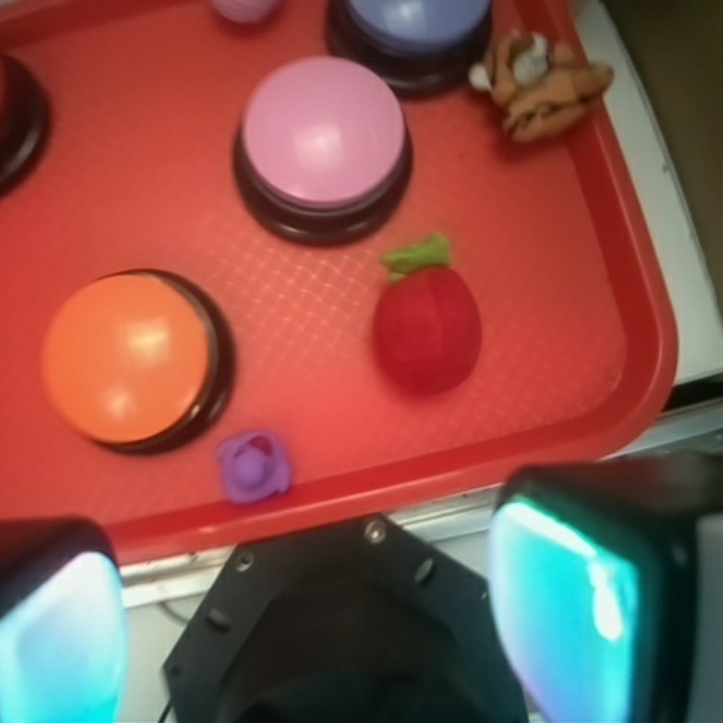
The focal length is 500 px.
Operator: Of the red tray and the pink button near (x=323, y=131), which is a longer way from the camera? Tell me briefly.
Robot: Farther: the red tray
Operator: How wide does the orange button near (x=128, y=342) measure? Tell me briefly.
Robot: 75 mm wide.
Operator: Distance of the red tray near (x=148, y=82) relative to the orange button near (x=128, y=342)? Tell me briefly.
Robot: I'd say 151 mm.
